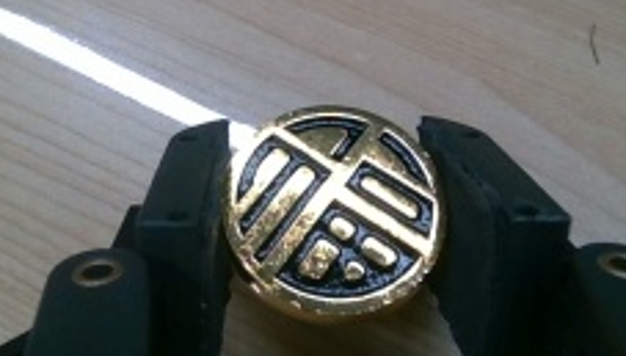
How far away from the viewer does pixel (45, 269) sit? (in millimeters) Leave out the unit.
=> 111
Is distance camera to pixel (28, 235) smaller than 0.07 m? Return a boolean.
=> False
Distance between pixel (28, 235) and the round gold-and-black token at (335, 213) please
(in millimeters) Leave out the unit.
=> 66
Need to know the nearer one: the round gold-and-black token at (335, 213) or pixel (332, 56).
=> round gold-and-black token at (335, 213)
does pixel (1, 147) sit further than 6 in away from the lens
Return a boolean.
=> False
